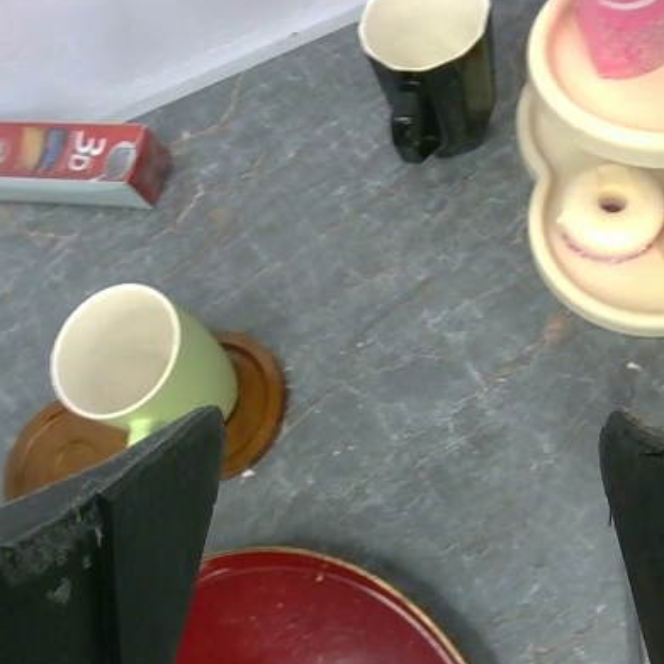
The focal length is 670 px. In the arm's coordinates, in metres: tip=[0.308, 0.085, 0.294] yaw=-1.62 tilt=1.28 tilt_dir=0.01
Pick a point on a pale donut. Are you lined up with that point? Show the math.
Pale donut: pixel (612, 218)
Going straight down, the gripper lands at: (512, 547)
Offset right in the picture: about 0.080 m
Offset up in the picture: about 0.198 m
Picture right, in the arm's axes = (cos(yaw), sin(yaw)) = (cos(-1.62), sin(-1.62)) = (-0.049, -0.999)
Picture up, in the arm's axes = (-sin(yaw), cos(yaw)) = (0.999, -0.049)
Move = offset right * picture right + offset up * picture up = 0.080 * (-0.049, -0.999) + 0.198 * (0.999, -0.049) = (0.194, -0.090) m
Target = tip + move = (0.308, 0.085) + (0.194, -0.090) = (0.502, -0.005) m
Length of the move = sqrt(0.194^2 + (-0.090)^2) = 0.214 m
Lined up (within 0.02 m)? 0.214 >= 0.02, so no
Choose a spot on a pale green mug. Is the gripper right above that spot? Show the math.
Pale green mug: pixel (136, 362)
Going straight down, the gripper lands at: (512, 547)
Offset right in the picture: about -0.229 m
Offset up in the picture: about 0.116 m
Picture right, in the arm's axes = (cos(yaw), sin(yaw)) = (cos(-1.62), sin(-1.62)) = (-0.049, -0.999)
Picture up, in the arm's axes = (-sin(yaw), cos(yaw)) = (0.999, -0.049)
Move = offset right * picture right + offset up * picture up = -0.229 * (-0.049, -0.999) + 0.116 * (0.999, -0.049) = (0.127, 0.223) m
Target = tip + move = (0.308, 0.085) + (0.127, 0.223) = (0.435, 0.308) m
Length of the move = sqrt(0.127^2 + 0.223^2) = 0.257 m
Lined up (within 0.02 m)? 0.257 >= 0.02, so no
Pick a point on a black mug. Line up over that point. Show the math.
Black mug: pixel (427, 22)
Going straight down, the gripper lands at: (512, 547)
Offset right in the picture: about -0.026 m
Offset up in the picture: about 0.324 m
Picture right, in the arm's axes = (cos(yaw), sin(yaw)) = (cos(-1.62), sin(-1.62)) = (-0.049, -0.999)
Picture up, in the arm's axes = (-sin(yaw), cos(yaw)) = (0.999, -0.049)
Move = offset right * picture right + offset up * picture up = -0.026 * (-0.049, -0.999) + 0.324 * (0.999, -0.049) = (0.325, 0.010) m
Target = tip + move = (0.308, 0.085) + (0.325, 0.010) = (0.633, 0.095) m
Length of the move = sqrt(0.325^2 + 0.010^2) = 0.325 m
Already lined up (within 0.02 m)? 0.325 >= 0.02, so no
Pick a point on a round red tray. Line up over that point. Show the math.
Round red tray: pixel (306, 658)
Going straight down, the gripper lands at: (512, 547)
Offset right in the picture: about -0.128 m
Offset up in the picture: about -0.062 m
Picture right, in the arm's axes = (cos(yaw), sin(yaw)) = (cos(-1.62), sin(-1.62)) = (-0.049, -0.999)
Picture up, in the arm's axes = (-sin(yaw), cos(yaw)) = (0.999, -0.049)
Move = offset right * picture right + offset up * picture up = -0.128 * (-0.049, -0.999) + (-0.062) * (0.999, -0.049) = (-0.056, 0.131) m
Target = tip + move = (0.308, 0.085) + (-0.056, 0.131) = (0.252, 0.216) m
Length of the move = sqrt((-0.056)^2 + 0.131^2) = 0.142 m
Already lined up (within 0.02 m)? 0.142 >= 0.02, so no
